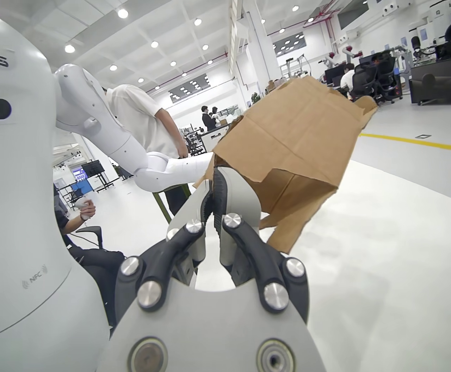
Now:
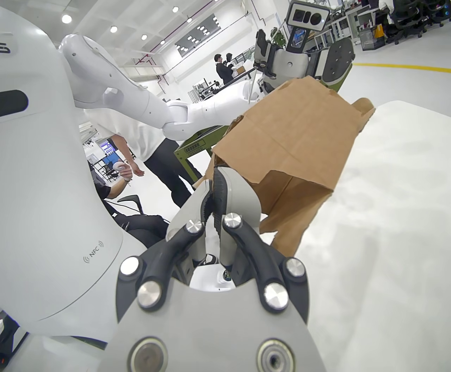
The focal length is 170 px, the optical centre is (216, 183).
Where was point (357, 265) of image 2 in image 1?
[316, 306]
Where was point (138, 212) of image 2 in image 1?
[97, 246]
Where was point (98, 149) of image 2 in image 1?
[68, 174]
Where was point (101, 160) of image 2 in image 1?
[69, 186]
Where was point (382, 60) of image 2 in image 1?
hidden
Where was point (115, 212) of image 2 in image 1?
[70, 244]
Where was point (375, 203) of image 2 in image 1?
[332, 244]
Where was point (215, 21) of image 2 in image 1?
[206, 79]
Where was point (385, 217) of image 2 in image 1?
[340, 258]
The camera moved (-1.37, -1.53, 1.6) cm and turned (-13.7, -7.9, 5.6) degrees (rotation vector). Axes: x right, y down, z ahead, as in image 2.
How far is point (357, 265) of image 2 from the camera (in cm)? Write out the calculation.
In image 1: (316, 306)
Lens distortion: too large to triangulate
Depth ≈ 25.6 cm
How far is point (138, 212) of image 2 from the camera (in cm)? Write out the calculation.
In image 1: (97, 246)
Lens distortion: small
Without the rotation = (97, 246) rotated by (13.7, 7.9, -5.6) degrees = (139, 208)
Shift in y = 208 − 212 = -4 px, too small to triangulate
Depth ≈ 108.5 cm
